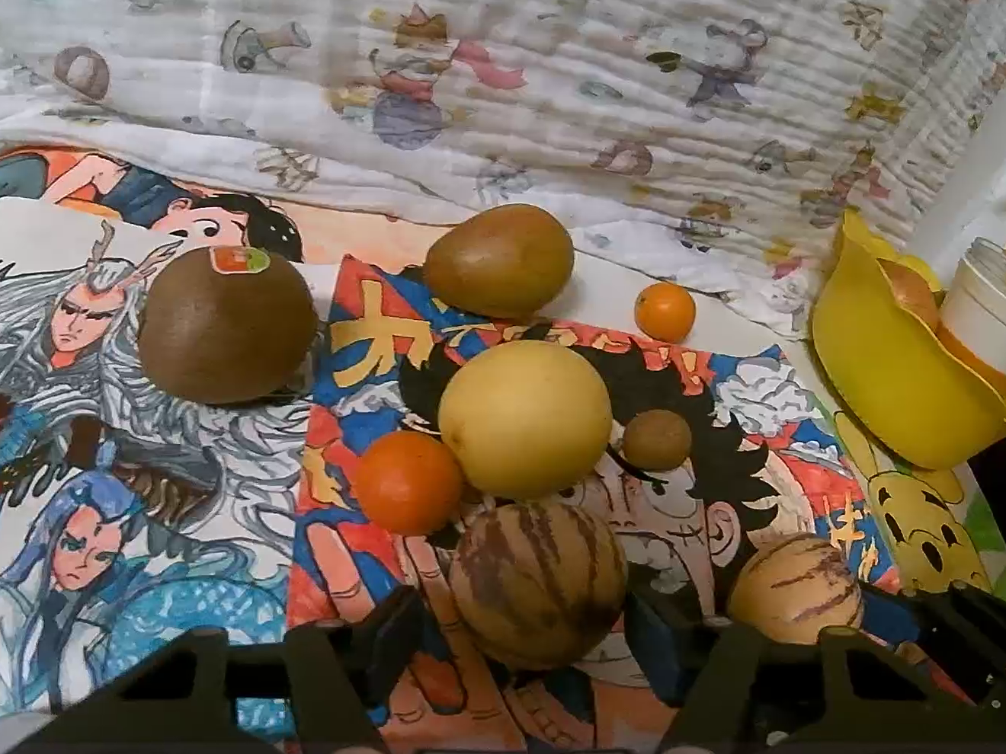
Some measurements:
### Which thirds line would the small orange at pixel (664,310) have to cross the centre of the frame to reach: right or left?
Left

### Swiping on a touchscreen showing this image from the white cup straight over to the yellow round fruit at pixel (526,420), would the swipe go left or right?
Left

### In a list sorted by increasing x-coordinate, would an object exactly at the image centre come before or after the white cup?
Before

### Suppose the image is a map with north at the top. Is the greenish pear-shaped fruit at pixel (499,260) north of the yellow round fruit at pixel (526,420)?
Yes

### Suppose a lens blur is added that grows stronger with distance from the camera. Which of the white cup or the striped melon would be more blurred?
The white cup

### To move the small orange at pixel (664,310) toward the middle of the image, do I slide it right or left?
Left

